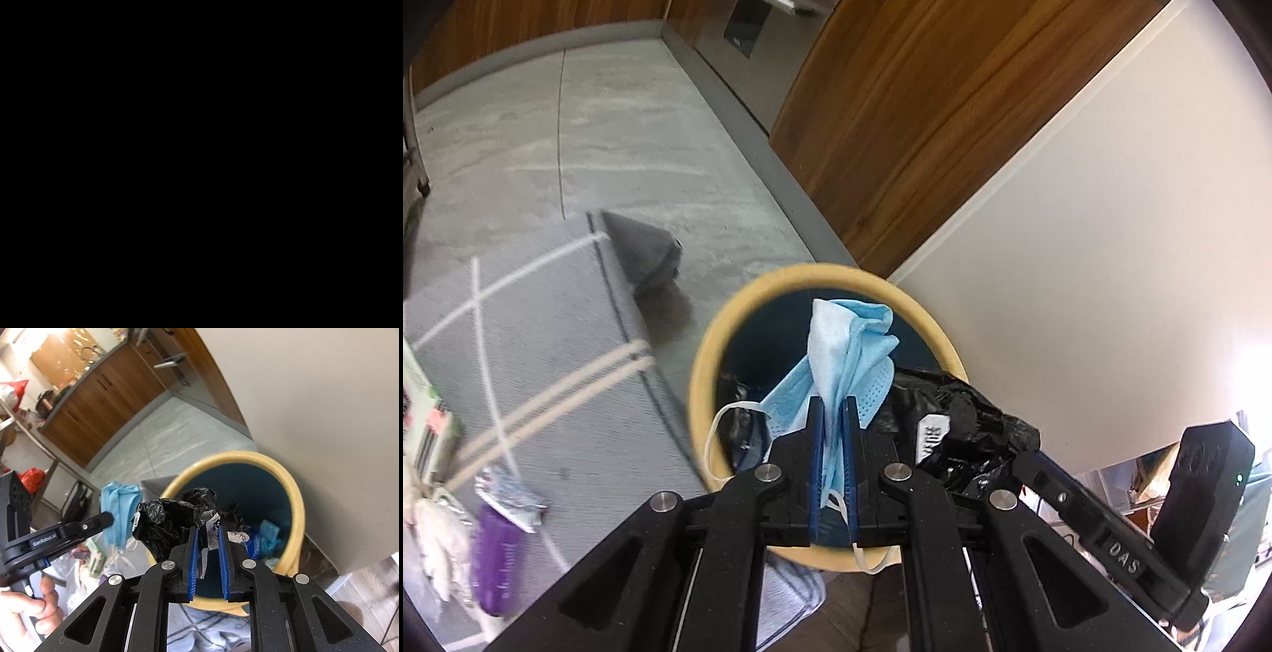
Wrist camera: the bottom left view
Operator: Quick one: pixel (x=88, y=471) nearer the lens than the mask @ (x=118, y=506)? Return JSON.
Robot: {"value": false}
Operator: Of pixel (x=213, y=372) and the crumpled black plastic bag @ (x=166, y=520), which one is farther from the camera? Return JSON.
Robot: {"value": "pixel (x=213, y=372)"}
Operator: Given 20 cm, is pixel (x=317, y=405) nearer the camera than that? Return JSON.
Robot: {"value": true}
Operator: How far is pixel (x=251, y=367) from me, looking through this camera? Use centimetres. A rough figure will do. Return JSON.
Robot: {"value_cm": 15}
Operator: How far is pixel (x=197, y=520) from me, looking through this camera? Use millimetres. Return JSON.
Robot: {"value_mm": 129}
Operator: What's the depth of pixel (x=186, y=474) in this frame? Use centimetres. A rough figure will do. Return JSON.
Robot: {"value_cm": 33}
